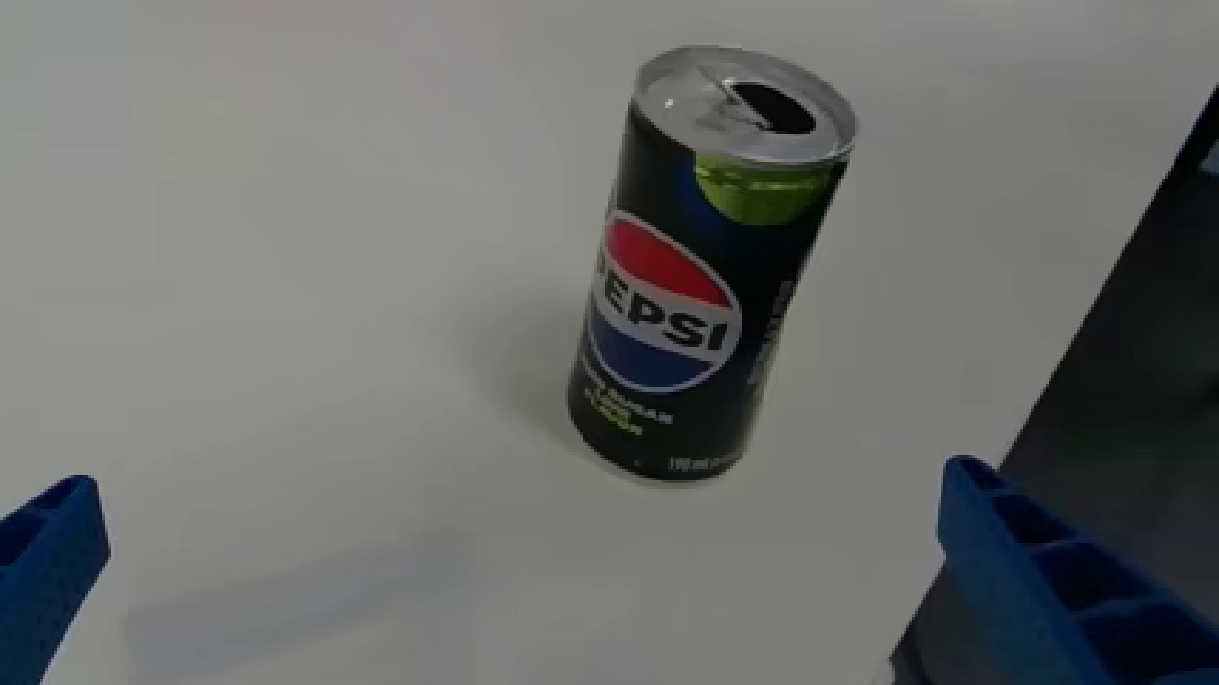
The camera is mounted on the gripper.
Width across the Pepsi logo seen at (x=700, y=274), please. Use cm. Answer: 3.8 cm
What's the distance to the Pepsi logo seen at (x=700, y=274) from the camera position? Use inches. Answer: 10.0 in
